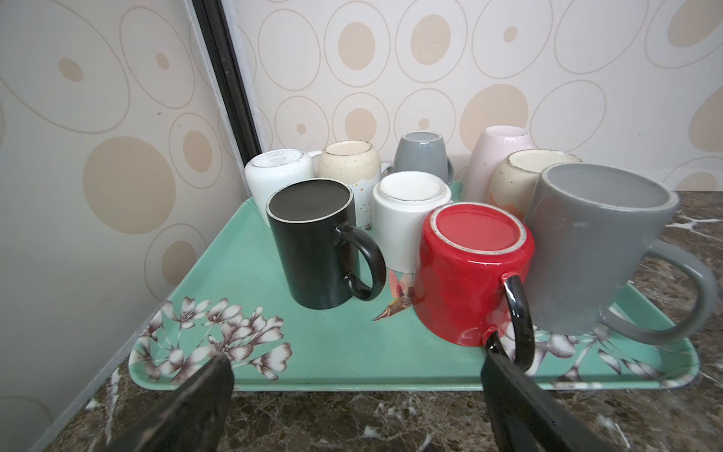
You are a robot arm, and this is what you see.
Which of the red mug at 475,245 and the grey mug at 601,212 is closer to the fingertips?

the red mug

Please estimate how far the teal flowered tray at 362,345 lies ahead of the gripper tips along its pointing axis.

9.1 cm

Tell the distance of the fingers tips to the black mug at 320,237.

12.8 cm

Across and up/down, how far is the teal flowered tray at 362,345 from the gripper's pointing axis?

right 0.5 cm / down 9.7 cm

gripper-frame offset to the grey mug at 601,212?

right 15.3 cm / up 2.4 cm / forward 8.1 cm

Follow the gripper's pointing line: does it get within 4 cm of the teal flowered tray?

no

